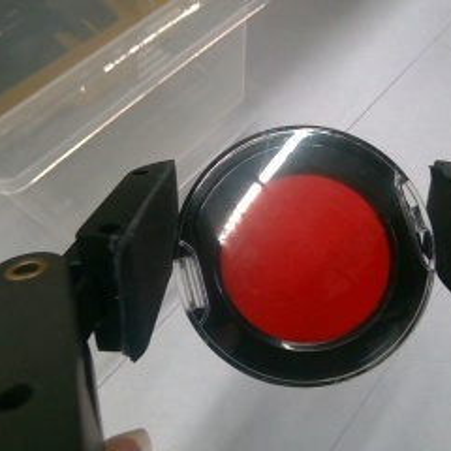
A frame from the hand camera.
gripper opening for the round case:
55 millimetres
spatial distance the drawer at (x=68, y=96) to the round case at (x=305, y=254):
85 millimetres
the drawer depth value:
118 millimetres
